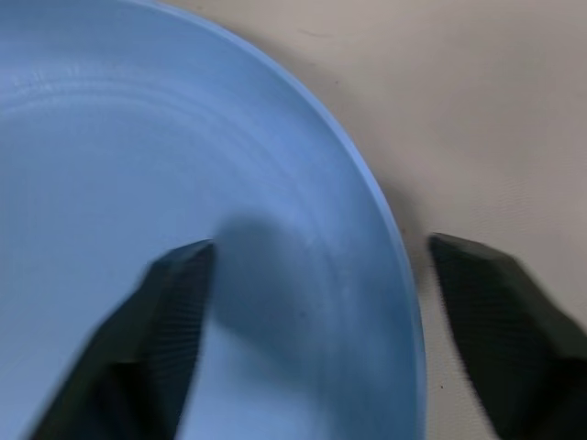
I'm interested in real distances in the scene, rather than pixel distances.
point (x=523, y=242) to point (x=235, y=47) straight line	0.10 m.
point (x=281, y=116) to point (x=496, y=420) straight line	0.09 m.
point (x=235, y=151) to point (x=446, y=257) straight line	0.06 m.
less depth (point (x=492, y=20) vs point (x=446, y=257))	Point (x=446, y=257).
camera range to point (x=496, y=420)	0.07 m.
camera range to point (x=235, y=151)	0.11 m.
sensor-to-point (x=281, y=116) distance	0.10 m.
